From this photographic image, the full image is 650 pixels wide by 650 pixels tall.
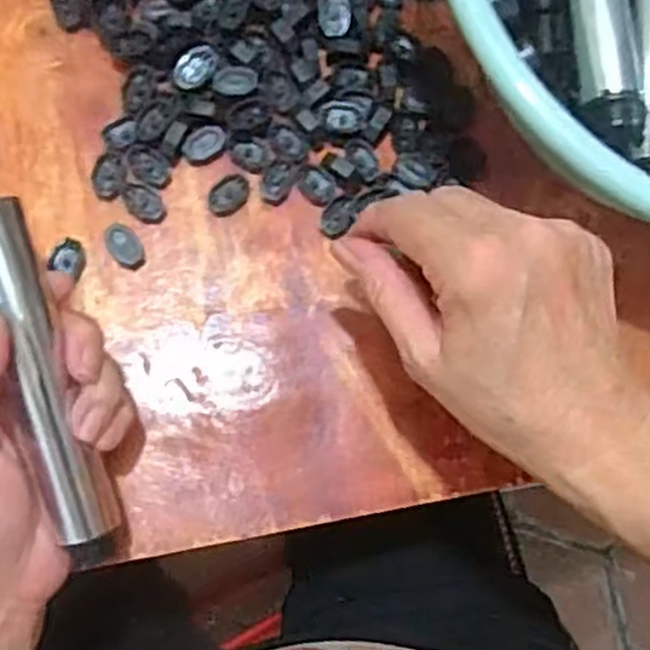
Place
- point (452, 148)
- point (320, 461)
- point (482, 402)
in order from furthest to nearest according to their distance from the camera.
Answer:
point (452, 148) > point (320, 461) > point (482, 402)

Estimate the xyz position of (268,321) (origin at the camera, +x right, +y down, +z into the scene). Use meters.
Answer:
(-0.027, 0.000, 0.399)

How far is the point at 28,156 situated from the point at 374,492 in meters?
0.23

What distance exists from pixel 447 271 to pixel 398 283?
0.04 metres

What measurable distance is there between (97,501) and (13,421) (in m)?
0.05

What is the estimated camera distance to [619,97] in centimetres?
35.6

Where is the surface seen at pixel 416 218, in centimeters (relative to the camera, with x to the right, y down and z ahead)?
(3.4, -3.7, 30.5)

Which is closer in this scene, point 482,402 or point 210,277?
point 482,402

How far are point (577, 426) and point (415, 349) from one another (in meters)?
0.07

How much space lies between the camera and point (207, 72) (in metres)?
0.41

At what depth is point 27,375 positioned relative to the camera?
1.074ft

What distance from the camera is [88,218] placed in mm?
400

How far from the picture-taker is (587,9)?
364mm

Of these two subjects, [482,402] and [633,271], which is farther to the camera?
[633,271]

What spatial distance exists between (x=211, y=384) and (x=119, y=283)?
0.211 feet

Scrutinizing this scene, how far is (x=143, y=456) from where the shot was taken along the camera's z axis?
37.8cm

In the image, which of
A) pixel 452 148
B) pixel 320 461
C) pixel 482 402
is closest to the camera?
pixel 482 402

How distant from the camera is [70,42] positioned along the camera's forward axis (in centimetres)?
41.8

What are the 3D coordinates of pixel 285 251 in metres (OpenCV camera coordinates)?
(-0.019, -0.034, 0.407)

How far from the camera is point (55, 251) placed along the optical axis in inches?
15.38

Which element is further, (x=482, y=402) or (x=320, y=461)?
(x=320, y=461)

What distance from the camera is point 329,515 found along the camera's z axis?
380 millimetres

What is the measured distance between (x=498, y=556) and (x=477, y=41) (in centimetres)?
33.8
